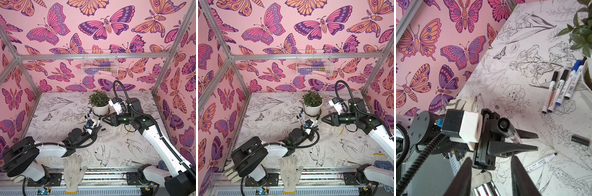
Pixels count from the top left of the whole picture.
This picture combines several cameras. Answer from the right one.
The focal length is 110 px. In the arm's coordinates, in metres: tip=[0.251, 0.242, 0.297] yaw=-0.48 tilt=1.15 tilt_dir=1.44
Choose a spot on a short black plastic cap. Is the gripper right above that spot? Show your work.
Short black plastic cap: at (580, 140)
Where the gripper would land: (558, 170)
Offset right in the image ≈ 0.069 m
Offset up in the image ≈ 0.056 m
Image right, in the arm's axes = (cos(yaw), sin(yaw)) = (cos(-0.48), sin(-0.48)) = (0.887, -0.462)
Image up, in the arm's axes = (-sin(yaw), cos(yaw)) = (0.462, 0.887)
Move = offset right × image right + offset up × image up = 0.069 × (0.887, -0.462) + 0.056 × (0.462, 0.887) = (0.087, 0.018) m
Goal = tip + move = (0.251, 0.242) + (0.087, 0.018) = (0.338, 0.260) m
Distance to move = √(0.087² + 0.018²) = 0.089 m
Lined up (within 0.02 m)? 0.089 ≥ 0.02, so no
